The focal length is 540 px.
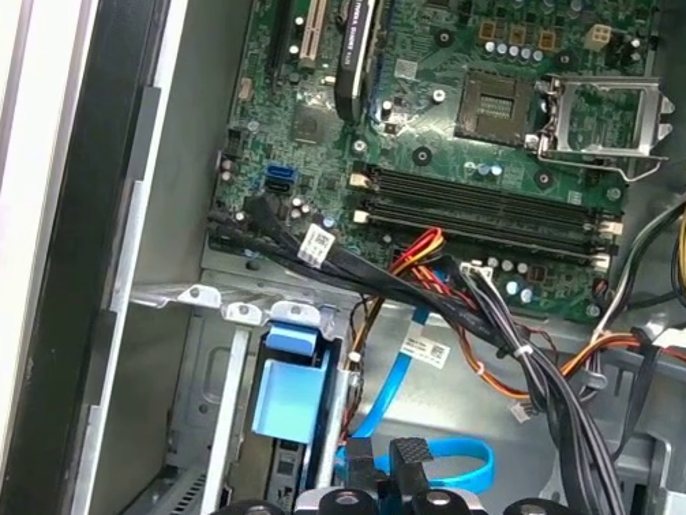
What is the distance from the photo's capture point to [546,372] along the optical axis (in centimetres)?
26.2

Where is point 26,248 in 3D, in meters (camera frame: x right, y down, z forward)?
(-0.208, -0.006, 0.356)

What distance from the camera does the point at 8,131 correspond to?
35.8 centimetres

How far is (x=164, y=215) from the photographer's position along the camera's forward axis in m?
0.256

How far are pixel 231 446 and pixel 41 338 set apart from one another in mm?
74

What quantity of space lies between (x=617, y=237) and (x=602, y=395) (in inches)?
3.92

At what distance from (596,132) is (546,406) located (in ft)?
0.565

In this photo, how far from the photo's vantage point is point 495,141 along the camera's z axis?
1.071 feet

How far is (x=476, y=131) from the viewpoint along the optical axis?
0.328m

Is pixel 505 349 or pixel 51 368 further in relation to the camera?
pixel 505 349

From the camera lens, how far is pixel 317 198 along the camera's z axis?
13.05 inches

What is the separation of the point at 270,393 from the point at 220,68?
0.196m

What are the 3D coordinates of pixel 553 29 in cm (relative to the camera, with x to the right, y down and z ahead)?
(12.9, -14.1, 32.9)

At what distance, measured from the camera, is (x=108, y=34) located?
17.7 cm

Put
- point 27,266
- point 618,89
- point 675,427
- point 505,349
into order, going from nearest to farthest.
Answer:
point 675,427 < point 505,349 < point 618,89 < point 27,266

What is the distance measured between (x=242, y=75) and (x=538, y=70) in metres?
0.183

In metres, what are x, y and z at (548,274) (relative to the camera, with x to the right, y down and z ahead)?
(0.125, 0.010, 0.325)

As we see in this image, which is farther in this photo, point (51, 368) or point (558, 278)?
point (558, 278)

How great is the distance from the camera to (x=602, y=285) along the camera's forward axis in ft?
1.037

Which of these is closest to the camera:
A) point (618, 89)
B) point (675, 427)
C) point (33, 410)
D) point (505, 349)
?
point (33, 410)

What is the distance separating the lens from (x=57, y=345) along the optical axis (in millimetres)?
175

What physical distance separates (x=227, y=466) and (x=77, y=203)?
4.13 inches
